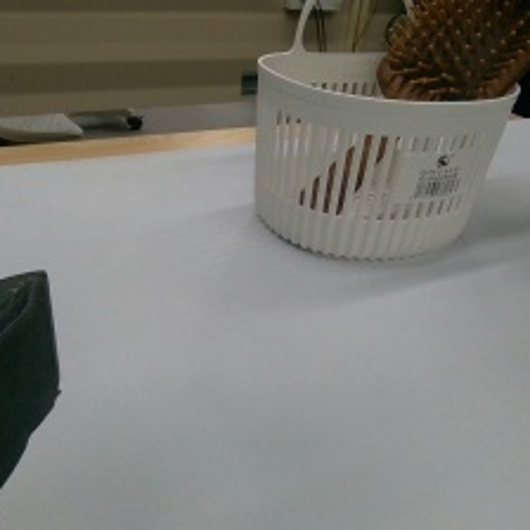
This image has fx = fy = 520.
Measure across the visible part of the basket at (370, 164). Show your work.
Actual span ~ 15.7 cm
Opposite edges: (257, 70), (472, 209)
Span in the image = sqrt((472 - 257)**2 + (209 - 70)**2) = 256 px
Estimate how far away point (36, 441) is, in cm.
19.5
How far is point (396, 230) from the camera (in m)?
0.303
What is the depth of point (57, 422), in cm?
20.3
